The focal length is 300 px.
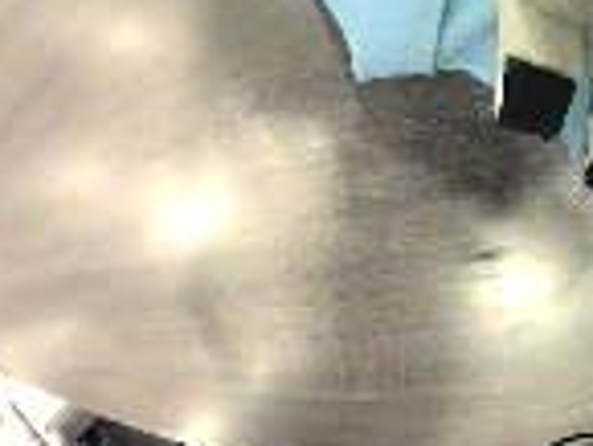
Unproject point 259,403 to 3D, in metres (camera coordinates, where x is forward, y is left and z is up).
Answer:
(0.237, 0.023, -0.153)

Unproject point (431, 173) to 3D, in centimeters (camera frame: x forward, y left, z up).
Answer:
(16.6, -7.2, 2.6)

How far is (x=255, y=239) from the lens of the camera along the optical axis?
0.196 metres

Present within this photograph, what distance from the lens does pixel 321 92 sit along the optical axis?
0.541ft

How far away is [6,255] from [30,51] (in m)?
0.265

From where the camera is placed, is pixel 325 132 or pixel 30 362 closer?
pixel 325 132

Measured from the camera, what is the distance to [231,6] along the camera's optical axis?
158 mm

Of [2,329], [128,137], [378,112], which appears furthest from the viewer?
[2,329]

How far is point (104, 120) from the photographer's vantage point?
19.2cm

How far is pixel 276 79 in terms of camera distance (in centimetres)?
16.7

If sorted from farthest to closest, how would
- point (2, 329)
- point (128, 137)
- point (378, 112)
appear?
point (2, 329), point (128, 137), point (378, 112)

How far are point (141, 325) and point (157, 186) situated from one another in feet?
0.448

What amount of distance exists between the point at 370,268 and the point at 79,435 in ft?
4.642

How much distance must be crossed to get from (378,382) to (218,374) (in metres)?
0.130

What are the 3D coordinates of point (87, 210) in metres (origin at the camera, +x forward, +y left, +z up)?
(0.219, 0.173, 0.015)

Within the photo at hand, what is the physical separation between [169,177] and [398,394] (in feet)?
0.731

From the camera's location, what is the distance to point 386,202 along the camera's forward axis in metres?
0.175

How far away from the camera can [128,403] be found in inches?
11.38

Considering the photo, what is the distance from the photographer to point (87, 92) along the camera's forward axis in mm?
188

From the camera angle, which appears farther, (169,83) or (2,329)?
(2,329)

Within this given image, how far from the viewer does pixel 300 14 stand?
154 millimetres

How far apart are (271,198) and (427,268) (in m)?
0.099

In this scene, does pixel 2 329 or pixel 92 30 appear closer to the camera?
pixel 92 30
